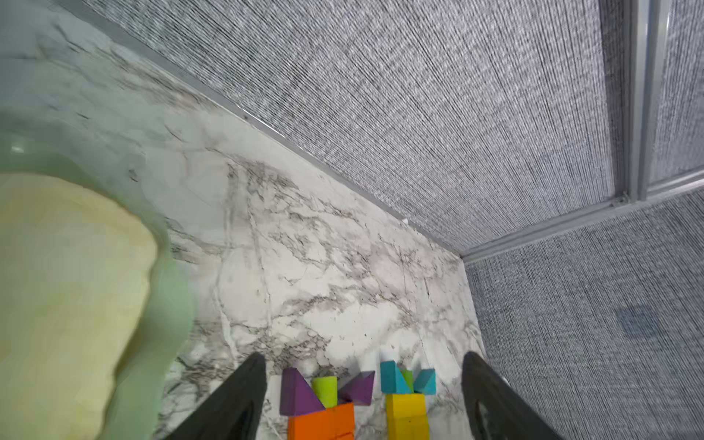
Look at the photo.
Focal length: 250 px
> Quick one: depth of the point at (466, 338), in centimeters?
65.0
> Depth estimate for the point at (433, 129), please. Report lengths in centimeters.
45.8
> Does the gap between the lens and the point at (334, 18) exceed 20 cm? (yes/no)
yes
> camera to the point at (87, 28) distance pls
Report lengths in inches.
10.2
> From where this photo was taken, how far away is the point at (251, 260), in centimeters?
29.7
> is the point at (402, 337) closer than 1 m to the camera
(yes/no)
yes
